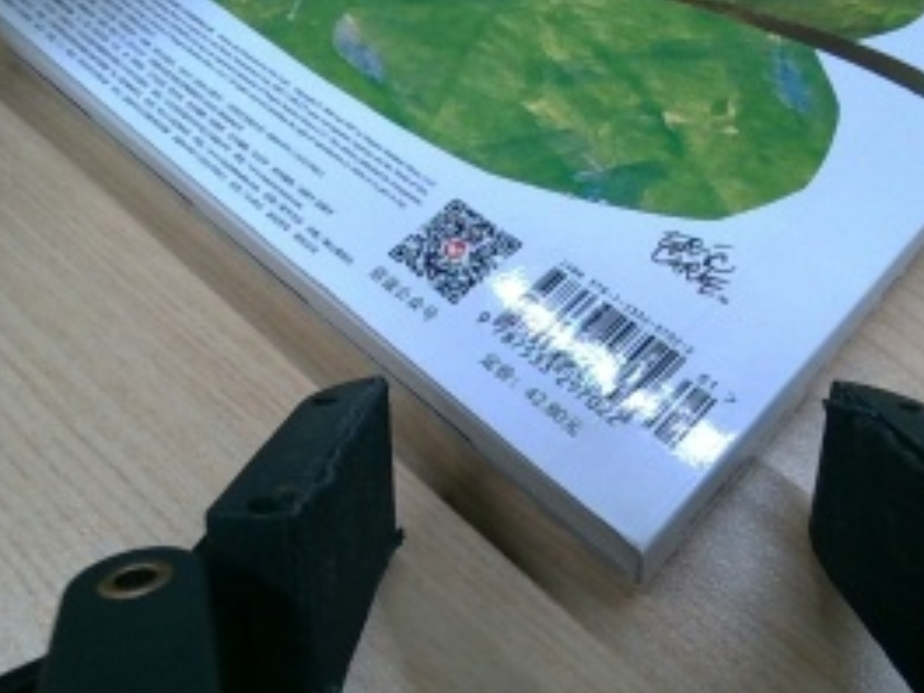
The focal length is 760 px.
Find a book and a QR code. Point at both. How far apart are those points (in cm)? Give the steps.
Book: at (596, 194), depth ≈ 10.2 cm
QR code: at (453, 253), depth ≈ 10.0 cm
Gap in the image plane ≈ 2.1 cm
Depth gap = 10.2 − 10.0 = 0.2 cm
Straight-line distance = √(gap in the image plane² + depth gap²) = √(2.1² + 0.2²) = 2.1 cm
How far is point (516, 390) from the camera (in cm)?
9.0
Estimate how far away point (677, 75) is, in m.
0.114
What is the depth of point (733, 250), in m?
0.097
